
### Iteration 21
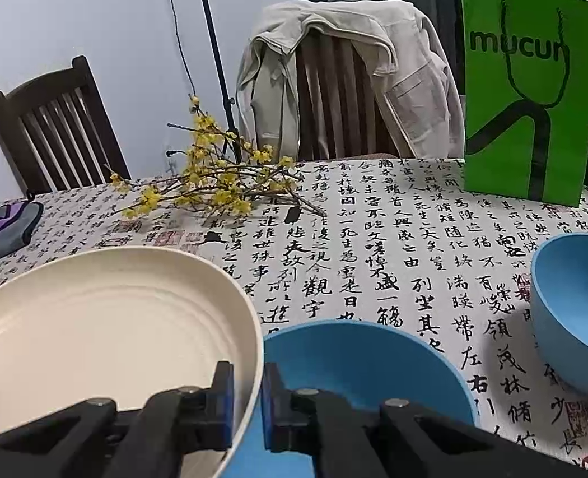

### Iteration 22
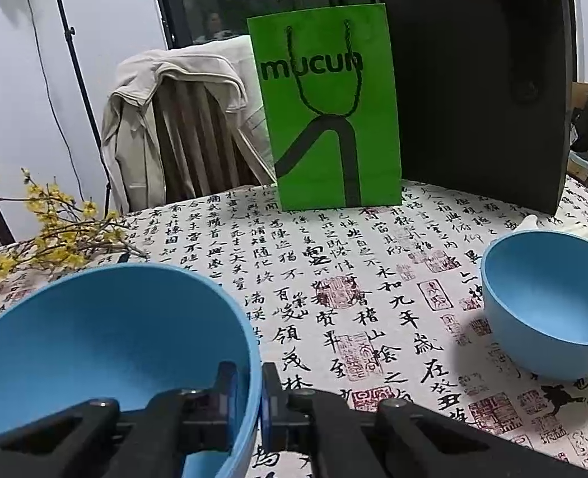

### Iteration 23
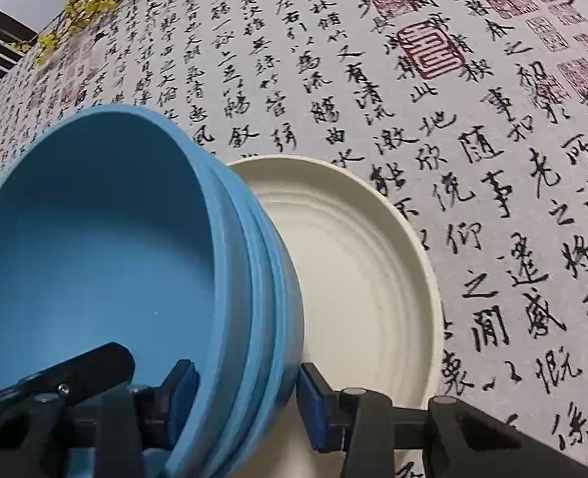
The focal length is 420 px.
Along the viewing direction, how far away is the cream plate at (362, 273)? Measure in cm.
The cream plate at (362, 273) is at a depth of 21.9 cm.
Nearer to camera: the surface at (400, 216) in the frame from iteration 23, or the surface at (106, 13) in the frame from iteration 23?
Weighing the surface at (400, 216) in the frame from iteration 23 against the surface at (106, 13) in the frame from iteration 23 for camera distance, the nearer is the surface at (400, 216) in the frame from iteration 23.
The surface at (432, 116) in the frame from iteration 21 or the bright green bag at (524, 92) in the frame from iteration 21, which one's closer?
Between the surface at (432, 116) in the frame from iteration 21 and the bright green bag at (524, 92) in the frame from iteration 21, the nearer to the camera turns out to be the bright green bag at (524, 92) in the frame from iteration 21.
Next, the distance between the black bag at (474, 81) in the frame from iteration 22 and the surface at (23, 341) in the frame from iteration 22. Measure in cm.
Taking depth into account, the black bag at (474, 81) in the frame from iteration 22 and the surface at (23, 341) in the frame from iteration 22 are 57.0 cm apart.
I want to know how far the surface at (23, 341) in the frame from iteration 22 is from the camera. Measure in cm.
The camera is separated from the surface at (23, 341) in the frame from iteration 22 by 16.6 cm.
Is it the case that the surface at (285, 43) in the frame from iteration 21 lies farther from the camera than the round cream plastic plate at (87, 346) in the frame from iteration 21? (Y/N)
Y
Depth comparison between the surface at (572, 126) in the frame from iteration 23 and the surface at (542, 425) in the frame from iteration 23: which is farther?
Of the surface at (572, 126) in the frame from iteration 23 and the surface at (542, 425) in the frame from iteration 23, the more distant from the viewpoint is the surface at (572, 126) in the frame from iteration 23.
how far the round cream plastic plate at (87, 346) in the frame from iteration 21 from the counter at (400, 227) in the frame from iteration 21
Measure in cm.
The 3D distance between the round cream plastic plate at (87, 346) in the frame from iteration 21 and the counter at (400, 227) in the frame from iteration 21 comes to 37.7 cm.
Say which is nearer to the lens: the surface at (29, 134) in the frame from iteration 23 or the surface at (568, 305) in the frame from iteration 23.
The nearer to the camera, of the surface at (29, 134) in the frame from iteration 23 and the surface at (568, 305) in the frame from iteration 23, is the surface at (568, 305) in the frame from iteration 23.
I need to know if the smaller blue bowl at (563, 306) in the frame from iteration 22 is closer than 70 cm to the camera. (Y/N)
Y
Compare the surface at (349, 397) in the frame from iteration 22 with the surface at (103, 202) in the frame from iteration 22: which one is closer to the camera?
Measured from the camera, the closer of the surface at (349, 397) in the frame from iteration 22 and the surface at (103, 202) in the frame from iteration 22 is the surface at (349, 397) in the frame from iteration 22.
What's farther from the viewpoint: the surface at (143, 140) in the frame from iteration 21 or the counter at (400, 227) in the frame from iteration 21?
Checking the surface at (143, 140) in the frame from iteration 21 against the counter at (400, 227) in the frame from iteration 21, the farther from the camera turns out to be the surface at (143, 140) in the frame from iteration 21.
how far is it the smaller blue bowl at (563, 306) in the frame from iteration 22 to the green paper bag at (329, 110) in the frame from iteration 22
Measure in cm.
As the crow flies, the smaller blue bowl at (563, 306) in the frame from iteration 22 to the green paper bag at (329, 110) in the frame from iteration 22 is 36.3 cm.
